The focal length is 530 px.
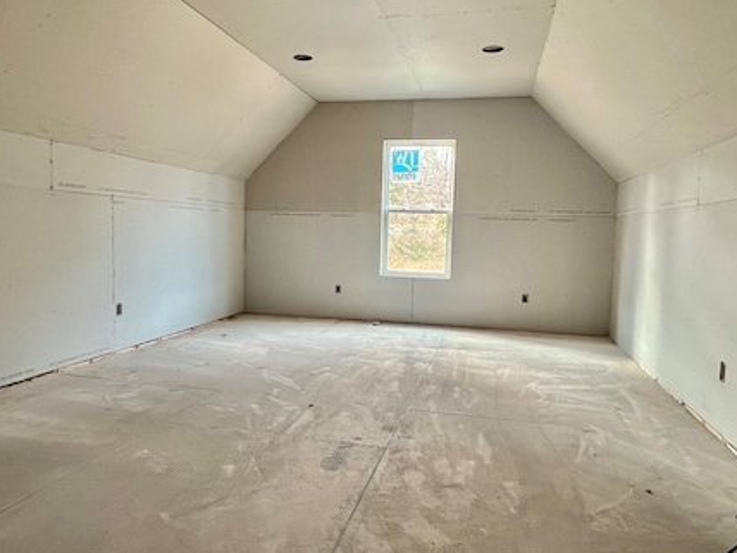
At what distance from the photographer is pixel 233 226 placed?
261 inches

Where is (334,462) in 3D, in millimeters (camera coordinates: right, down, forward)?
(-164, 904, 2606)

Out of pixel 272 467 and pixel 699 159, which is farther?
pixel 699 159

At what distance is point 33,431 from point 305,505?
1679mm

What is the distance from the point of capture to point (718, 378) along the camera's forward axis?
309 cm

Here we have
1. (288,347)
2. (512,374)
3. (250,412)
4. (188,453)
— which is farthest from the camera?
(288,347)

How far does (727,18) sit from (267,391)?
10.6 ft

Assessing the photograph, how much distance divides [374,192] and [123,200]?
2.90 metres

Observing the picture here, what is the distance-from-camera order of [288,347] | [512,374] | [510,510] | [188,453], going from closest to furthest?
[510,510]
[188,453]
[512,374]
[288,347]

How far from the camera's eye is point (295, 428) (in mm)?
3022

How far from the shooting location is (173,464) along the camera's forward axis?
2521 mm

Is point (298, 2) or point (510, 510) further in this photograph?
point (298, 2)

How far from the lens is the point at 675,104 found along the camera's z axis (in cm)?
328

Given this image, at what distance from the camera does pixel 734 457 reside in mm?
2772

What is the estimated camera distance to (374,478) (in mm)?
2454

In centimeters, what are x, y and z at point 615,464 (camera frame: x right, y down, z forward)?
(122, 93, 266)

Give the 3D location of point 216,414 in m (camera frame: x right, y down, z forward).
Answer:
(-0.92, 0.83, 3.20)

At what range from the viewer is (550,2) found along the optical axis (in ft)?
11.1

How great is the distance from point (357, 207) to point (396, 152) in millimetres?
820

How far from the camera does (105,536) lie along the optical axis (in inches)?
76.2

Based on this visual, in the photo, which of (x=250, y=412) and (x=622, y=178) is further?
(x=622, y=178)

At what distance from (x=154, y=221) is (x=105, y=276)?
831mm

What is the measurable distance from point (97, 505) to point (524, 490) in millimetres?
1792
